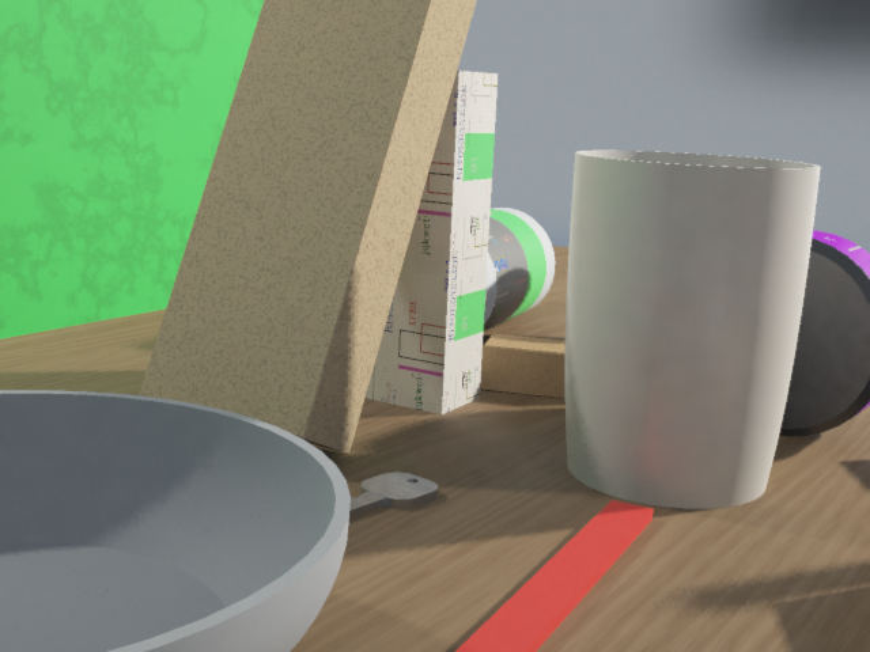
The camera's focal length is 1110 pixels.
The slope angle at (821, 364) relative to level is 90°.
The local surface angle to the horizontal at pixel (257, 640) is 78°.
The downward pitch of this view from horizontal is 12°.
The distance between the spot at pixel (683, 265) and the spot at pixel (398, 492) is 12 cm.
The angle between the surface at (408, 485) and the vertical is 88°.
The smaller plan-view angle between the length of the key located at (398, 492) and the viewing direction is 41°.
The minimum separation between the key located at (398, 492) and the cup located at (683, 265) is 5 cm.
